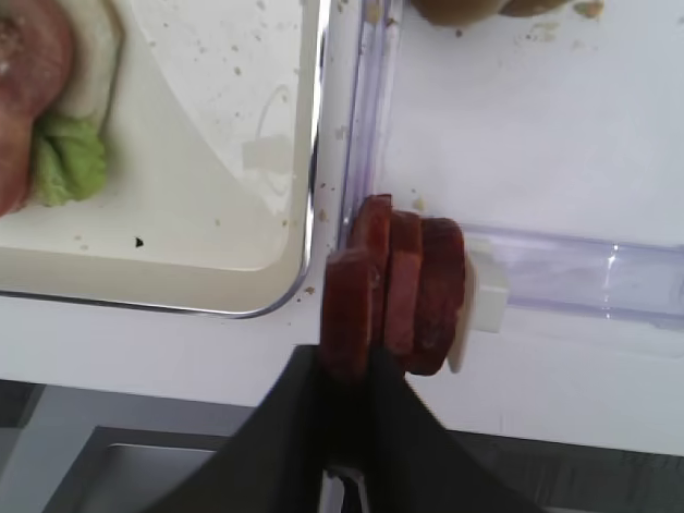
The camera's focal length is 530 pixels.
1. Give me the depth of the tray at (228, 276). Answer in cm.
23.1 cm
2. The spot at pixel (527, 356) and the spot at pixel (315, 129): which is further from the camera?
the spot at pixel (527, 356)
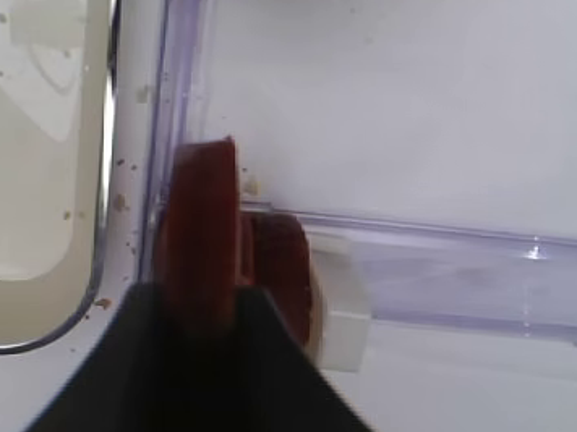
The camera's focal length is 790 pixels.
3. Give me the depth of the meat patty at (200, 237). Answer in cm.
10.9 cm
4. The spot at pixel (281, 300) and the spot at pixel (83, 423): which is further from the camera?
the spot at pixel (281, 300)
